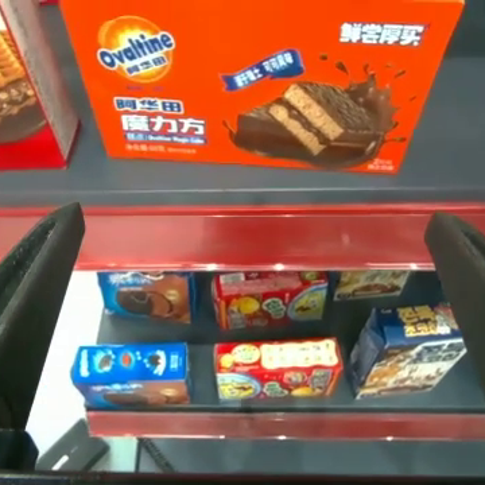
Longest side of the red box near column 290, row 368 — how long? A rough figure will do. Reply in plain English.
I'd put the red box near column 290, row 368 at 146 mm.
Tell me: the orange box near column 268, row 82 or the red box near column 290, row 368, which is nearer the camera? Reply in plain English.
Looks like the orange box.
